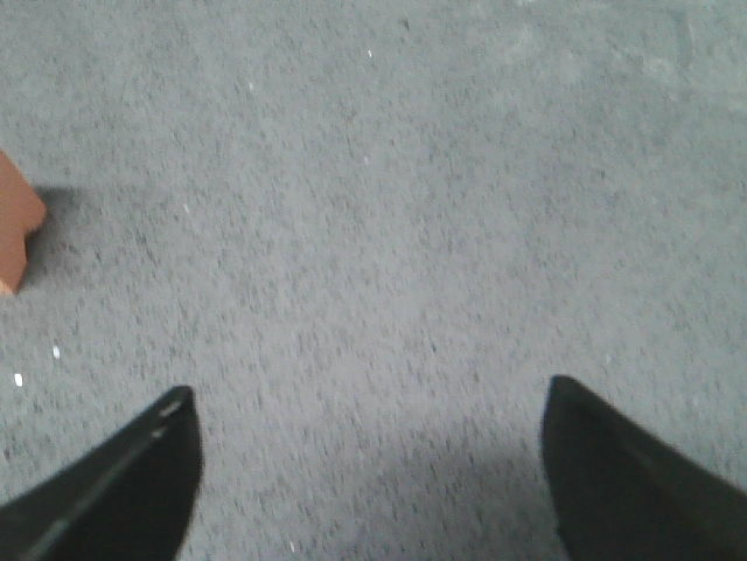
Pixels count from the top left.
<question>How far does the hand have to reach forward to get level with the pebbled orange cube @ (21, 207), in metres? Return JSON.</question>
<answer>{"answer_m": 0.224}</answer>
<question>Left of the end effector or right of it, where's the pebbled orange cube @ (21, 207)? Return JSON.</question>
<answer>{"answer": "left"}</answer>
